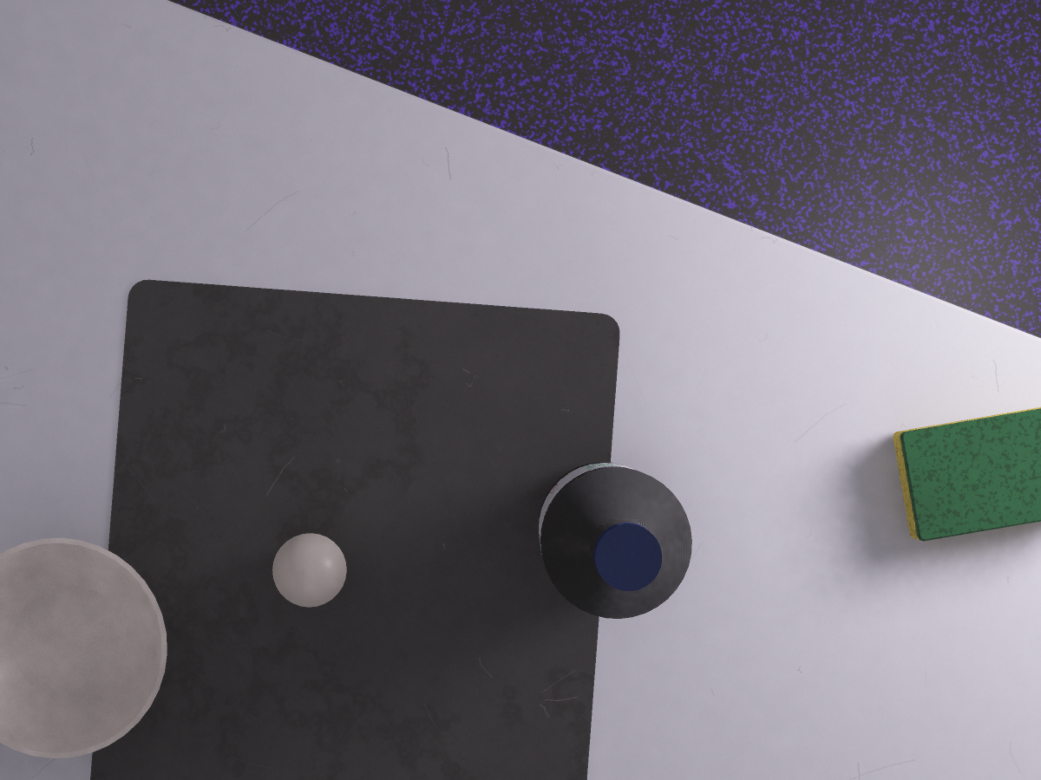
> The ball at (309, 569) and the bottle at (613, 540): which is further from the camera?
the ball
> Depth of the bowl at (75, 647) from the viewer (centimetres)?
approx. 123 cm
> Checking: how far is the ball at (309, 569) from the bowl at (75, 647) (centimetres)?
approx. 16 cm
